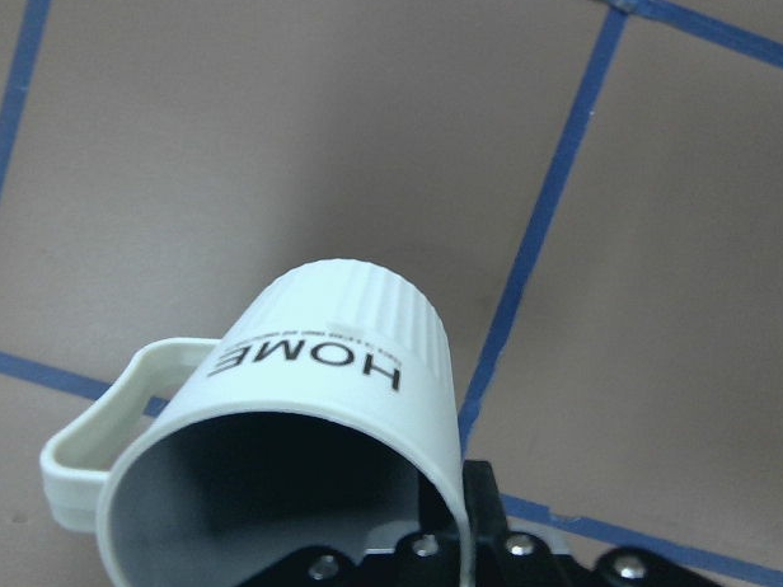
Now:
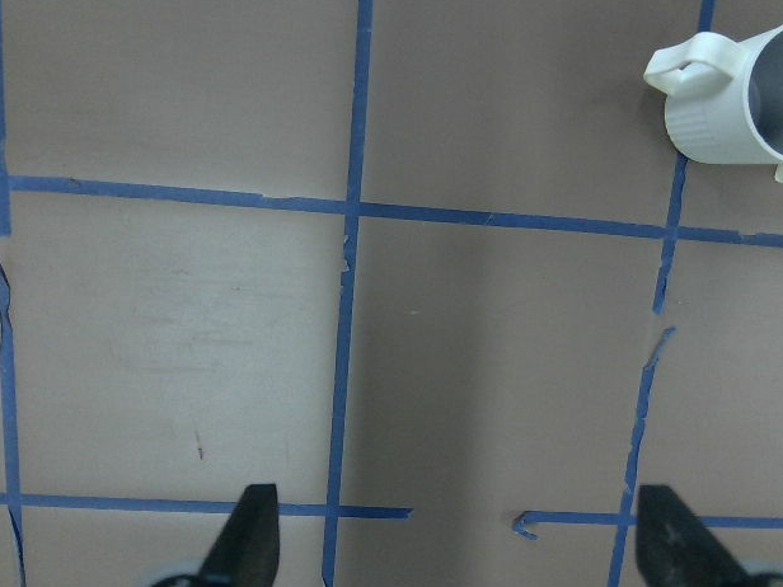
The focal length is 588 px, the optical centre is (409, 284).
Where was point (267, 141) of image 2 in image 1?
out of view
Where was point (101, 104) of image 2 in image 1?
out of view
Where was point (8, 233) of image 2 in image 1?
out of view
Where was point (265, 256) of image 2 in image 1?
out of view
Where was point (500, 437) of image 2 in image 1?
out of view
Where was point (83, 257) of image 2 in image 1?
out of view
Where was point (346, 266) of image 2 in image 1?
out of view
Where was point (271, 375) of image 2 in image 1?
out of view
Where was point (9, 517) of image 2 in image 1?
out of view
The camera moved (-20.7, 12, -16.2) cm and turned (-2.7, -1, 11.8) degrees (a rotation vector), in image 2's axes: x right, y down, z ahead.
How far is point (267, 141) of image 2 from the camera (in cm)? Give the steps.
In image 1: out of view, so can't triangulate
Estimated depth ≈ 42.2 cm
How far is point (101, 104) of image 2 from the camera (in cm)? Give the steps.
In image 1: out of view, so can't triangulate
Estimated depth ≈ 41.3 cm
